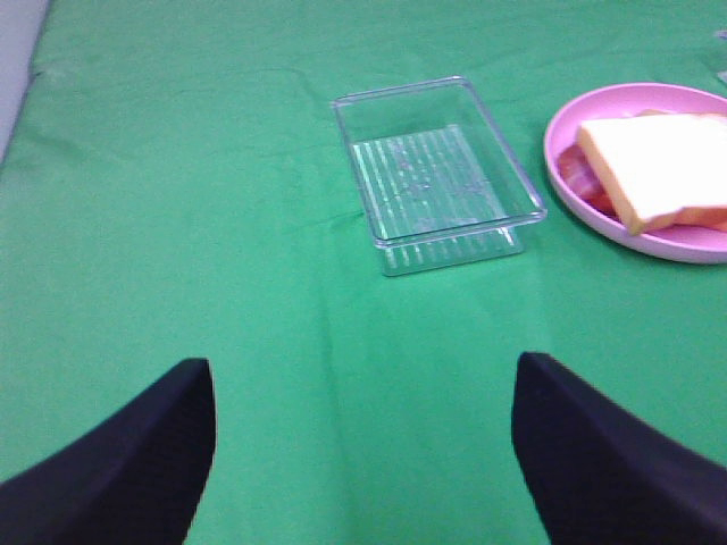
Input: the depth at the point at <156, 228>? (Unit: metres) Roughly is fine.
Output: 0.49m
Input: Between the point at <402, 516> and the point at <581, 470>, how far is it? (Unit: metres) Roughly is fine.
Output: 0.27m
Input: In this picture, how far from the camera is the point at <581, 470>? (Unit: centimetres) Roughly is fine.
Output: 9cm
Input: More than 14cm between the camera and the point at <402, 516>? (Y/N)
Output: Y
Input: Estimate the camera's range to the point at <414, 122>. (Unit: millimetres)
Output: 559mm
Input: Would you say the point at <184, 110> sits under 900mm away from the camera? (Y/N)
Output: Y
